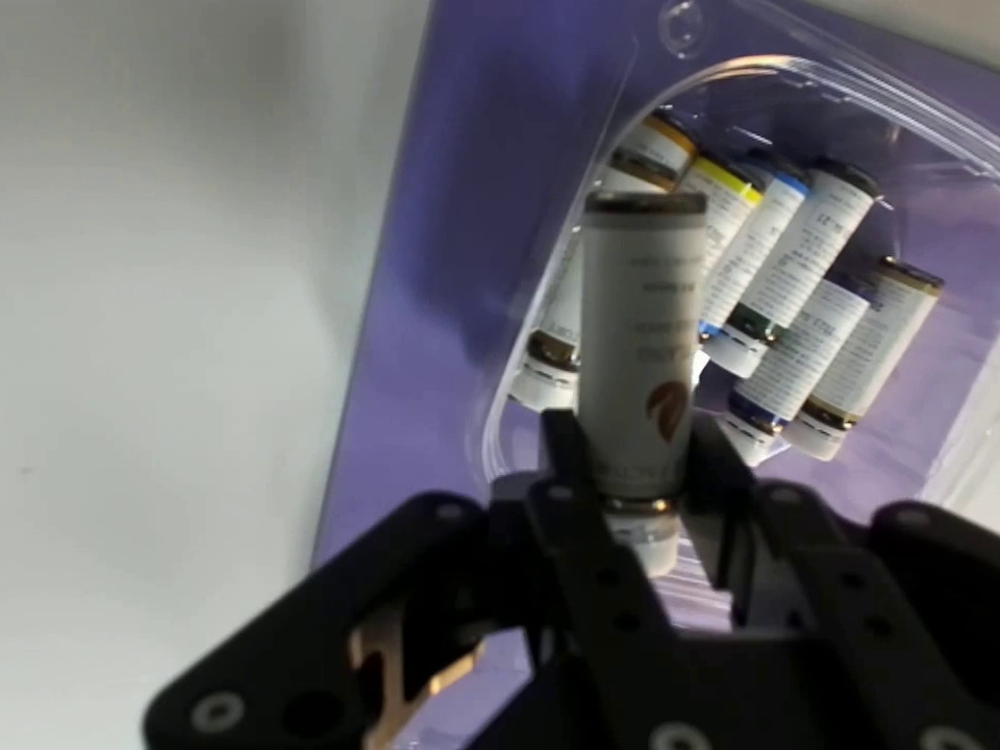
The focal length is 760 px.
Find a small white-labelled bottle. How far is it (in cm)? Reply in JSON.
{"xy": [765, 402], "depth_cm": 28.0}
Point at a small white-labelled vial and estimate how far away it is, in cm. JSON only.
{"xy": [908, 290], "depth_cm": 27.3}
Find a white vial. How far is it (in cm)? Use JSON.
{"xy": [844, 191], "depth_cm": 25.3}
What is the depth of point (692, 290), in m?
0.149
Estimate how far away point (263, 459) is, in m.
0.273
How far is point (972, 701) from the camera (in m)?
0.076
